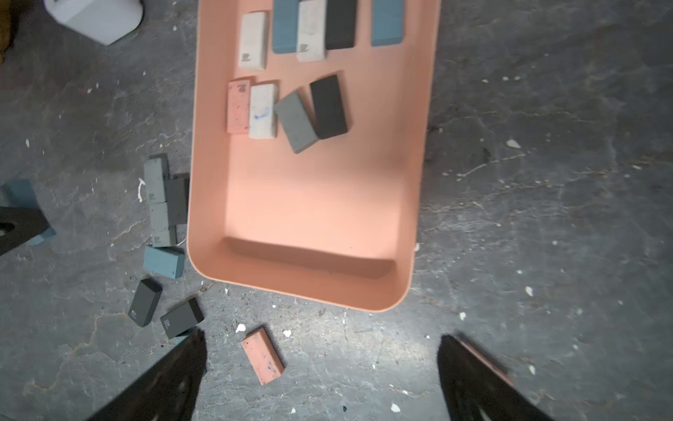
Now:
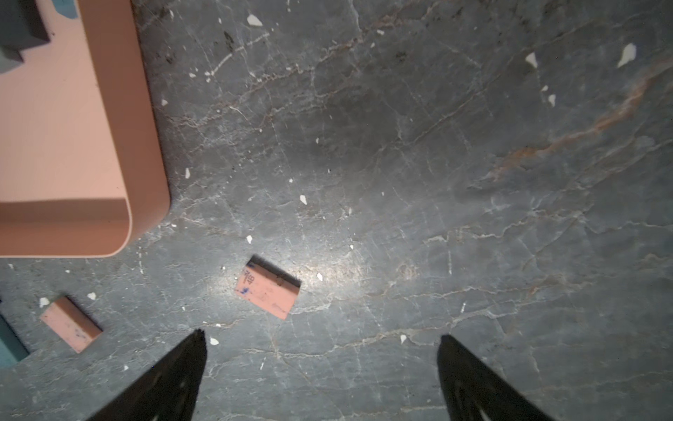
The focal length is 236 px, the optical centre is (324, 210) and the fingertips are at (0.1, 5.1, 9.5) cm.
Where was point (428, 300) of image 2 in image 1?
out of view
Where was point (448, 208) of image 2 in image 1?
out of view
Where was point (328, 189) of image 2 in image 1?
[559, 287]
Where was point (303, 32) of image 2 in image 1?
[557, 157]
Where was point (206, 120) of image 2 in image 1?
[448, 209]
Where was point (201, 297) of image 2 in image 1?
[395, 360]
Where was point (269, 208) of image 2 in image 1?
[490, 292]
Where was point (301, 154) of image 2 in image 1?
[536, 251]
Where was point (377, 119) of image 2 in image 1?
[623, 235]
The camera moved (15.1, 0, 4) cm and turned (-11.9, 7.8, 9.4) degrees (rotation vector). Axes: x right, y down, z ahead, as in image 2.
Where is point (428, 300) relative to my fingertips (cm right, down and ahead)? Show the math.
Same point in image 1: out of view, so can't triangulate
Estimated depth ~ 18.0 cm
Right of the camera ~ 7.9 cm
Down from the camera ~ 6.4 cm
From the fingertips = (right, down, depth) - fingertips = (7.9, 6.4, 18.0) - (0.1, 5.1, 9.5) = (7.8, 1.3, 8.5) cm
Between the fingers? no
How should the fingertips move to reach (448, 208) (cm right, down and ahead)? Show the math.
Same point in image 1: out of view, so can't triangulate
Estimated depth ~ 16.0 cm
Right of the camera = (x - centre x) * depth / focal length = (448 - 324) * 16.0 / 236 = 8.4 cm
Down from the camera = (y - centre y) * depth / focal length = (208 - 210) * 16.0 / 236 = -0.1 cm
From the fingertips = (right, down, depth) - fingertips = (8.4, -0.1, 16.0) - (0.1, 5.1, 9.5) = (8.3, -5.2, 6.5) cm
Between the fingers? no
